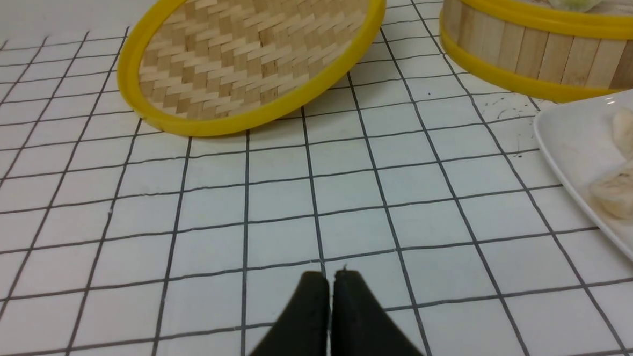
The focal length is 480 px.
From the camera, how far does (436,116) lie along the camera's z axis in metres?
0.399

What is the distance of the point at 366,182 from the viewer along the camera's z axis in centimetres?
34.4

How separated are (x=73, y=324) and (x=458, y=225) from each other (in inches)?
9.22

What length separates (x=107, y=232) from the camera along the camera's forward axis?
32.4cm

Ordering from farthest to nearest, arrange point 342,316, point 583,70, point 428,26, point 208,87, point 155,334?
point 428,26 > point 208,87 > point 583,70 > point 155,334 > point 342,316

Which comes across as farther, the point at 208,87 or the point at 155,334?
the point at 208,87

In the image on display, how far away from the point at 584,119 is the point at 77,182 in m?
0.379

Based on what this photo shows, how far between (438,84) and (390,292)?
0.756 feet

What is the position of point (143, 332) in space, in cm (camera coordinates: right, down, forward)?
(-9.4, 8.4, 26.5)

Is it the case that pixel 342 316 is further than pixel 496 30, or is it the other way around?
pixel 496 30

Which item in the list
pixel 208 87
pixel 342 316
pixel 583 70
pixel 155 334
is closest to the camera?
pixel 342 316

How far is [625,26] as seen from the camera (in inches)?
13.81

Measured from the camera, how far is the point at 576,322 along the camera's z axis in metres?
0.251

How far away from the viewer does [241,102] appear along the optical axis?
0.410m

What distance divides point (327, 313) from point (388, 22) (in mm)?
486

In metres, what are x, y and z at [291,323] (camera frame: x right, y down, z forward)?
(-0.005, 0.027, 0.089)

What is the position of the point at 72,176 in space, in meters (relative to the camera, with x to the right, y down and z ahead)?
(-0.185, -0.001, 0.372)

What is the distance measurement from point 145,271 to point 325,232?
0.113m

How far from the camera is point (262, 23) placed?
0.491 metres

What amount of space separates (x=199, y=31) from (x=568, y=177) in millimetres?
374

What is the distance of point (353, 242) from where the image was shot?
11.90 inches

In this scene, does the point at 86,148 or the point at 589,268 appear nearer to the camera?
the point at 589,268

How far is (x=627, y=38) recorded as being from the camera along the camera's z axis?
355 mm
